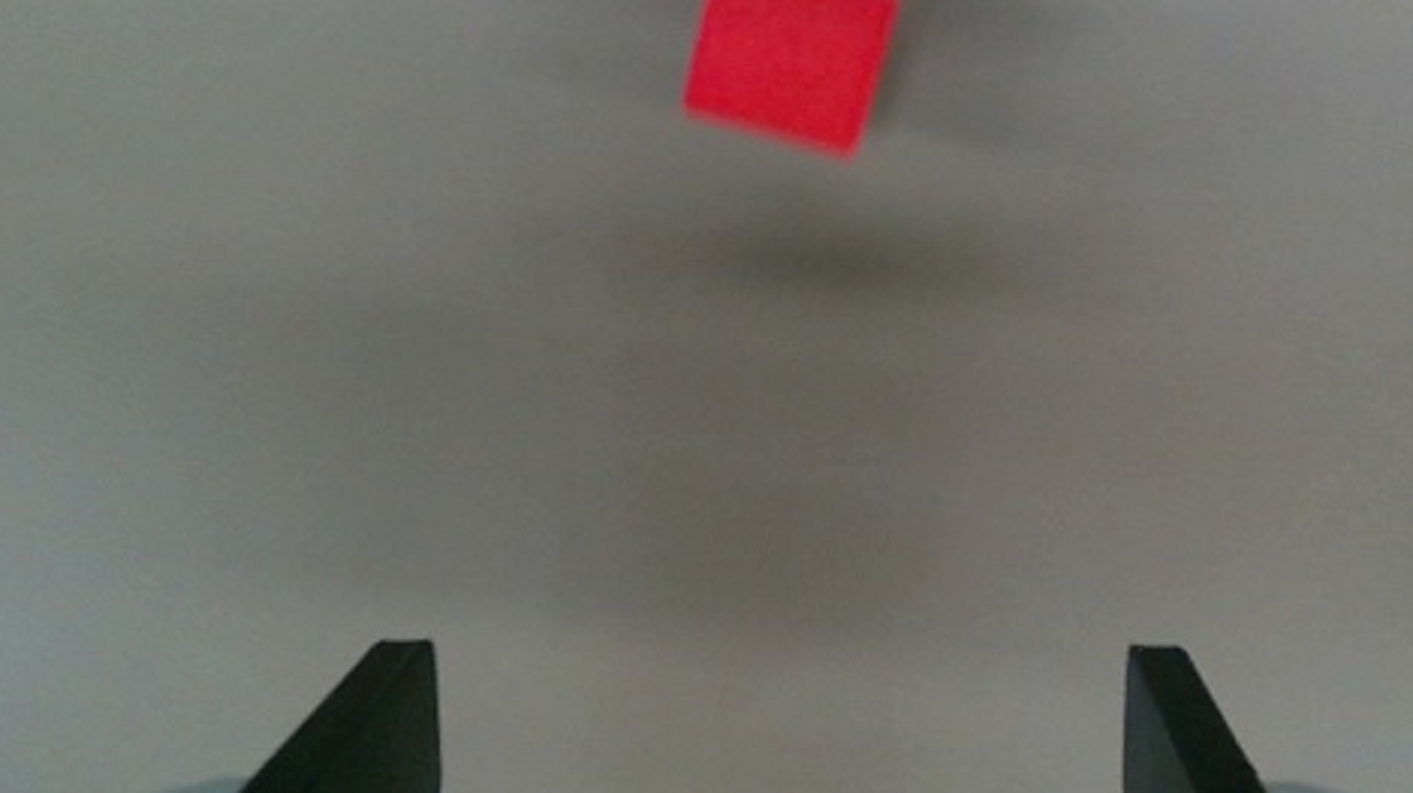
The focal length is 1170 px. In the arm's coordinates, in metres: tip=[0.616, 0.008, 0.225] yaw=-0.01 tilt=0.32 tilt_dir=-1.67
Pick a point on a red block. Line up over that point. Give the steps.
Red block: at (790, 34)
Going straight down, the gripper lands at: (844, 139)
Offset right in the picture: about -0.012 m
Offset up in the picture: about 0.043 m
Picture right, in the arm's axes = (cos(yaw), sin(yaw)) = (cos(-0.01), sin(-0.01)) = (1.000, -0.010)
Picture up, in the arm's axes = (-sin(yaw), cos(yaw)) = (0.010, 1.000)
Move = offset right * picture right + offset up * picture up = -0.012 * (1.000, -0.010) + 0.043 * (0.010, 1.000) = (-0.012, 0.043) m
New position = tip + move = (0.616, 0.008) + (-0.012, 0.043) = (0.604, 0.051) m
Distance to move = sqrt((-0.012)^2 + 0.043^2) = 0.045 m
Already lined up (within 0.02 m)? 0.045 >= 0.02, so no
